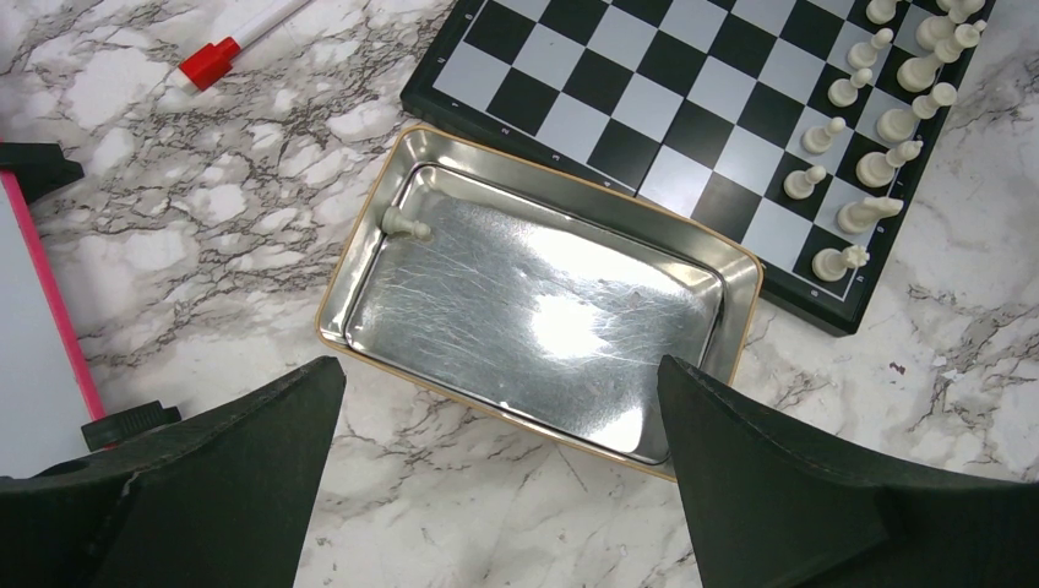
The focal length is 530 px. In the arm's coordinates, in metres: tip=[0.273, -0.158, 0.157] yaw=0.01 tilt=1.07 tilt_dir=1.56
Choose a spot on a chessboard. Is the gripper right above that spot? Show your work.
Chessboard: pixel (654, 94)
Going straight down, the gripper lands at: (497, 386)
Error right in the picture: about 0.088 m
Error up in the picture: about 0.162 m
Picture right, in the arm's axes = (cos(yaw), sin(yaw)) = (cos(0.01), sin(0.01)) = (1.000, 0.010)
Picture up, in the arm's axes = (-sin(yaw), cos(yaw)) = (-0.010, 1.000)
Move = error right * picture right + error up * picture up = 0.088 * (1.000, 0.010) + 0.162 * (-0.010, 1.000) = (0.086, 0.163) m
Goal = tip + move = (0.273, -0.158) + (0.086, 0.163) = (0.359, 0.005) m
Length of the move = sqrt(0.086^2 + 0.163^2) = 0.184 m
Lined up (within 0.02 m)? 0.184 >= 0.02, so no
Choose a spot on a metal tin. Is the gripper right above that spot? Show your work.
Metal tin: pixel (525, 311)
Going straight down, the gripper lands at: (497, 386)
Error right in the picture: about 0.014 m
Error up in the picture: about 0.041 m
Picture right, in the arm's axes = (cos(yaw), sin(yaw)) = (cos(0.01), sin(0.01)) = (1.000, 0.010)
Picture up, in the arm's axes = (-sin(yaw), cos(yaw)) = (-0.010, 1.000)
Move = error right * picture right + error up * picture up = 0.014 * (1.000, 0.010) + 0.041 * (-0.010, 1.000) = (0.014, 0.041) m
Goal = tip + move = (0.273, -0.158) + (0.014, 0.041) = (0.287, -0.117) m
Length of the move = sqrt(0.014^2 + 0.041^2) = 0.043 m
Lined up (within 0.02 m)? 0.043 >= 0.02, so no
